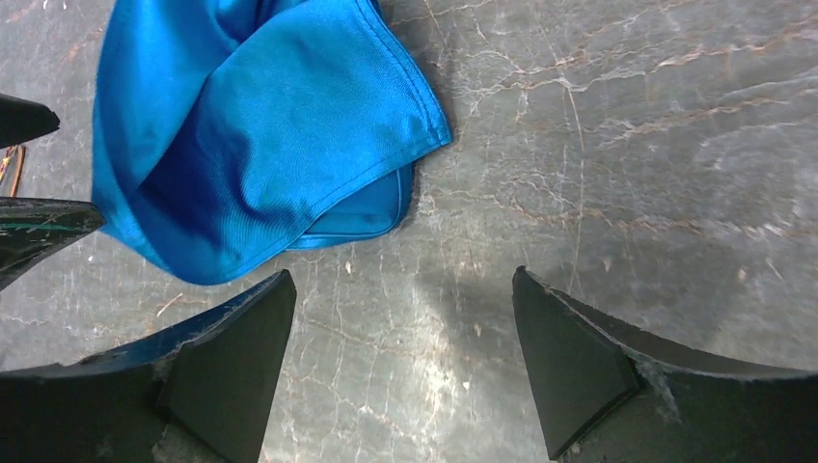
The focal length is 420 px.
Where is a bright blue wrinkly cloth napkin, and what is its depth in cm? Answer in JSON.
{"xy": [268, 115], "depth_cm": 20.3}
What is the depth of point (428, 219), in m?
0.191
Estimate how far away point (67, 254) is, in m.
0.365
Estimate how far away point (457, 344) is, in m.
0.180
